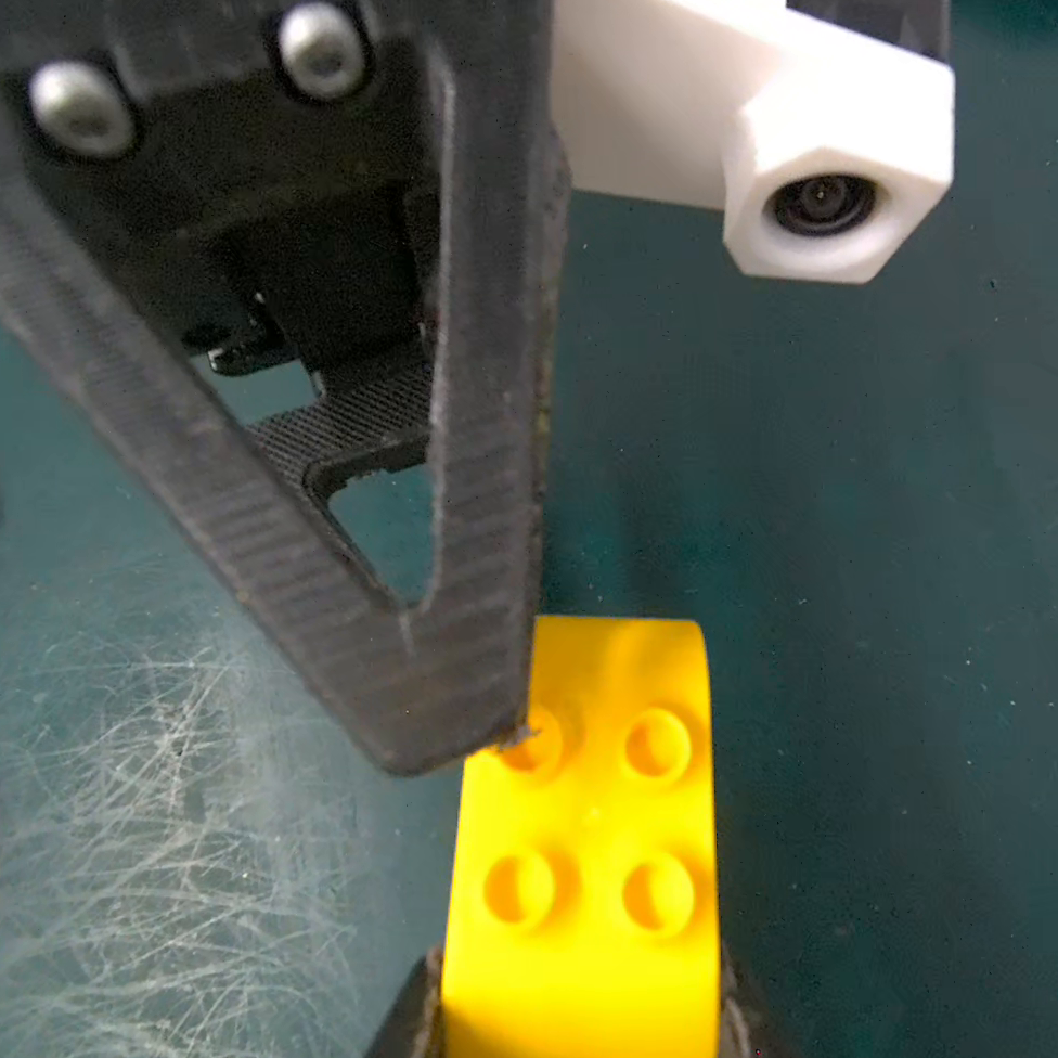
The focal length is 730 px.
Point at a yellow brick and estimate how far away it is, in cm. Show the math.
Location: (582, 888)
Edges: (455, 869), (715, 875)
Span in pixels = √((715 − 455)² + (875 − 869)²) = 260 px
Real span ≈ 3.1 cm
Depth = focal length × real span ÷ span in pixels = 730 × 3.1 ÷ 260 = 8.7 cm
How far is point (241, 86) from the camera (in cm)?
5.4
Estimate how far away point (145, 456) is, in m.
0.062
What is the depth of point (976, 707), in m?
0.196
